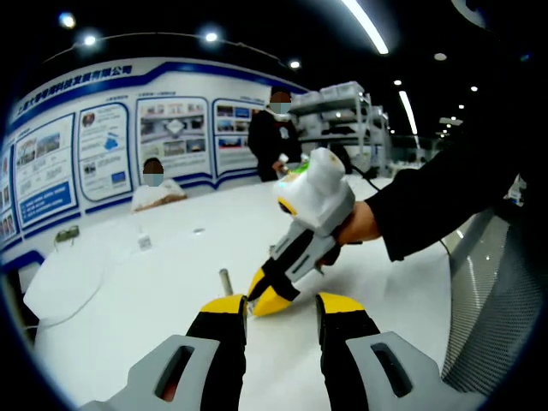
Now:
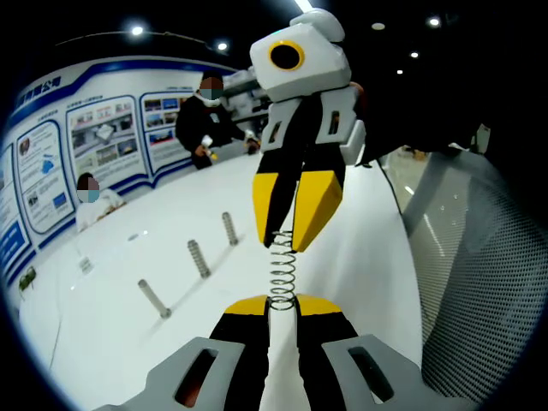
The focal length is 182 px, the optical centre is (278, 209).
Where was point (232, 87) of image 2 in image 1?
[303, 107]
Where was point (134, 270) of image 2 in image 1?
[195, 259]
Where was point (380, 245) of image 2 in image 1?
[426, 279]
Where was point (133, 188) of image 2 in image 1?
[195, 185]
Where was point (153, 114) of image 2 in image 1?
[225, 119]
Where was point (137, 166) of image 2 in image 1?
[202, 165]
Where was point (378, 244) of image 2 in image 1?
[425, 278]
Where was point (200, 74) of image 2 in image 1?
[270, 87]
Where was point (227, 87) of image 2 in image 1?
[298, 106]
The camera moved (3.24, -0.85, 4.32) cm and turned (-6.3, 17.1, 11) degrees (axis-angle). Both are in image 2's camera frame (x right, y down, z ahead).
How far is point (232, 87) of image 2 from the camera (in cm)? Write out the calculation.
In image 1: (303, 107)
Lens distortion: too large to triangulate
Estimated depth ≈ 224.3 cm
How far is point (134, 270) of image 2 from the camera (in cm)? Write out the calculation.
In image 1: (195, 259)
Lens distortion: too large to triangulate
Estimated depth ≈ 25.0 cm
